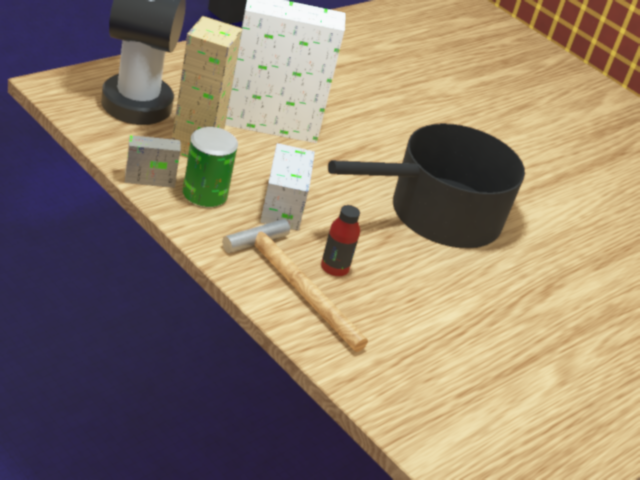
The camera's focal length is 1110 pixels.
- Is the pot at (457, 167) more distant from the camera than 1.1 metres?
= yes
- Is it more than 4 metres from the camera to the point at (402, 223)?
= no
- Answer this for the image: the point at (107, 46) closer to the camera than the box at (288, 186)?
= no
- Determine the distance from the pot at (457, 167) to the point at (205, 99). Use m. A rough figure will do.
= 0.5
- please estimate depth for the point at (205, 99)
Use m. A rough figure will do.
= 1.8
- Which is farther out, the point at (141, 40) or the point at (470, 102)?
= point at (470, 102)
